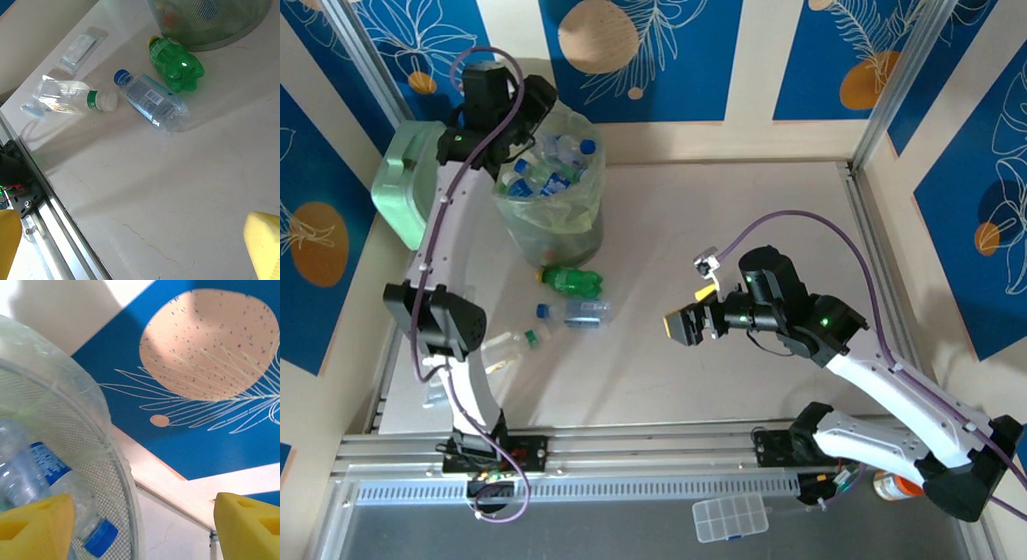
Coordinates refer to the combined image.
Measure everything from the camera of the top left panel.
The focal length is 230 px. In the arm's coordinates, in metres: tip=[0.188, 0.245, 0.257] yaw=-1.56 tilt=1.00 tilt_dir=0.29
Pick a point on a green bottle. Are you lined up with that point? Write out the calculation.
Green bottle: at (177, 61)
Where the gripper would land if lowered vertically: (206, 245)
Error right in the picture ≈ 0.002 m
Error up in the picture ≈ 0.258 m
Picture right, in the arm's axes = (cos(yaw), sin(yaw)) = (cos(-1.56), sin(-1.56)) = (0.011, -1.000)
Picture up, in the arm's axes = (-sin(yaw), cos(yaw)) = (1.000, 0.011)
Move = error right · picture right + error up · picture up = 0.002 · (0.011, -1.000) + 0.258 · (1.000, 0.011) = (0.258, 0.001) m
Target = tip + move = (0.188, 0.245) + (0.258, 0.001) = (0.446, 0.246) m
Distance to move = √(0.258² + 0.001²) = 0.258 m
Lined up (within 0.02 m)? 0.258 ≥ 0.02, so no
